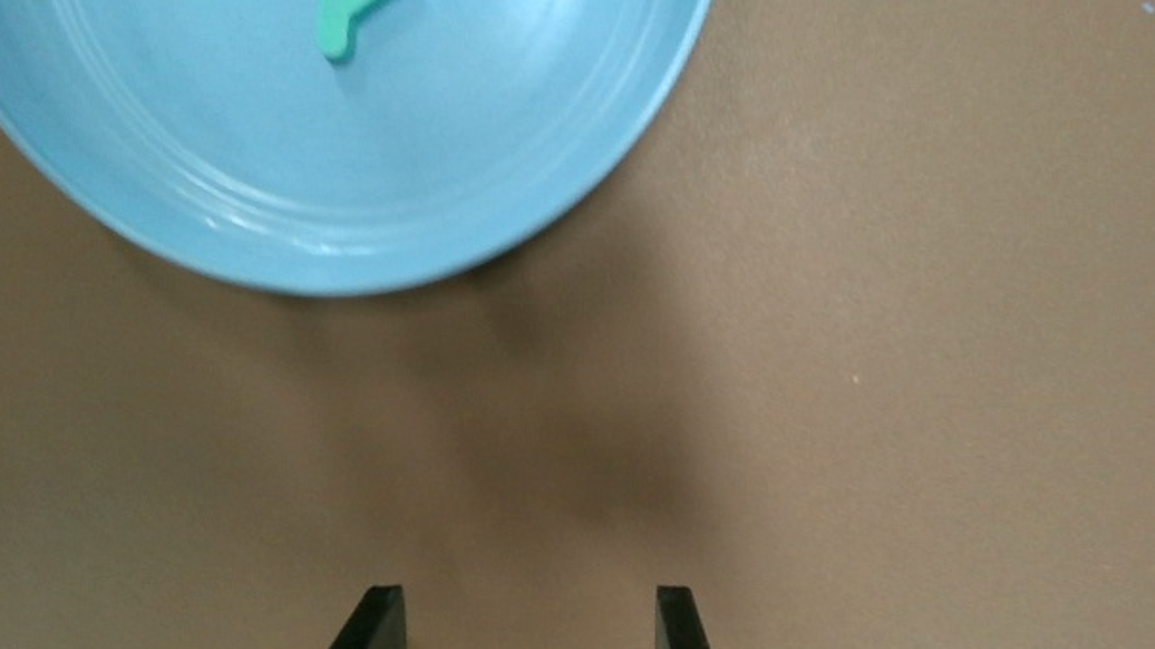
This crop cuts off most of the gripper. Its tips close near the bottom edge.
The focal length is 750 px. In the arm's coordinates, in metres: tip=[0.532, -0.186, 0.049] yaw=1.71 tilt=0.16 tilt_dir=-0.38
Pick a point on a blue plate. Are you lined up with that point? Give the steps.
Blue plate: at (136, 14)
Where the gripper would land: (555, 510)
Error right in the image ≈ -0.108 m
Error up in the image ≈ 0.140 m
Image right, in the arm's axes = (cos(yaw), sin(yaw)) = (cos(1.71), sin(1.71)) = (-0.139, 0.990)
Image up, in the arm's axes = (-sin(yaw), cos(yaw)) = (-0.990, -0.139)
Move = error right × image right + error up × image up = -0.108 × (-0.139, 0.990) + 0.140 × (-0.990, -0.139) = (-0.124, -0.126) m
New position = tip + move = (0.532, -0.186) + (-0.124, -0.126) = (0.408, -0.312) m
Length of the move = √((-0.124)² + (-0.126)²) = 0.177 m
Lined up (within 0.02 m)? 0.177 ≥ 0.02, so no
